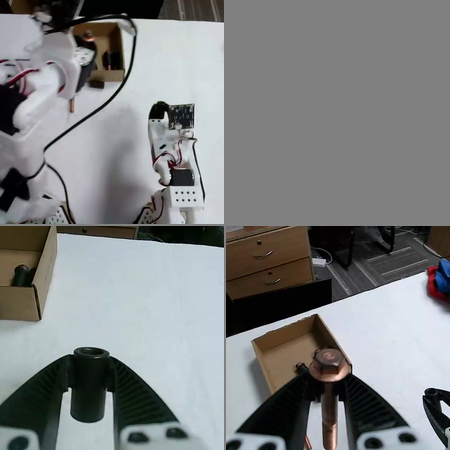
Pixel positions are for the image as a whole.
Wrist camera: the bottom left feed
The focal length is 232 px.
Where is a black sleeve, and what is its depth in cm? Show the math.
Location: (89, 390)
Endpoints: (92, 347), (92, 422)
Apparent size = 422 − 347 = 75 px
Real size ≈ 4.1 cm
Depth = focal length × real size ÷ apparent size = 232 × 4.1 ÷ 75 = 12.7 cm
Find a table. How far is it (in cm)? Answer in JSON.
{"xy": [160, 298], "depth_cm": 31.5}
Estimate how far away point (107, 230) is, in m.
1.13
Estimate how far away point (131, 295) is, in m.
0.32
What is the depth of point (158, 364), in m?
0.24
